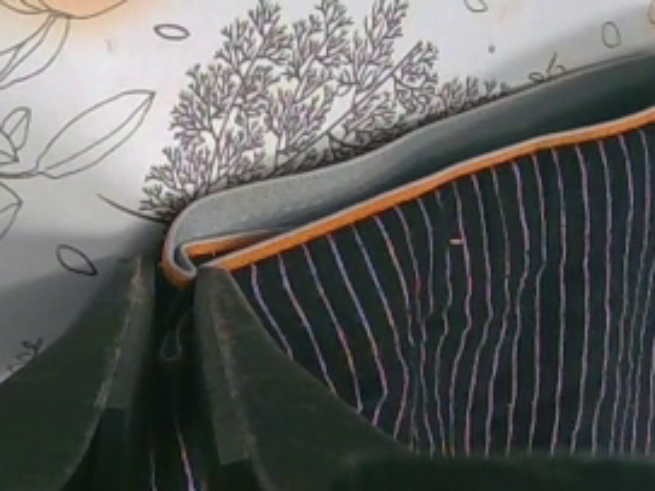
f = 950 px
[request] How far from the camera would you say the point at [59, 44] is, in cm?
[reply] I'd estimate 12.3 cm.
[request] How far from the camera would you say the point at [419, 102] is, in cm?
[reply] I'd estimate 17.9 cm.
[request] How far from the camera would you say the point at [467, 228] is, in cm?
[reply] I'd estimate 18.4 cm.
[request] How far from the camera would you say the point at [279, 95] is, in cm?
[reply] I'd estimate 15.4 cm.
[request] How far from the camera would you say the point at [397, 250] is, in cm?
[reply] I'd estimate 17.4 cm.
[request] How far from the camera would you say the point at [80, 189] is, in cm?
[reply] I'd estimate 13.6 cm.
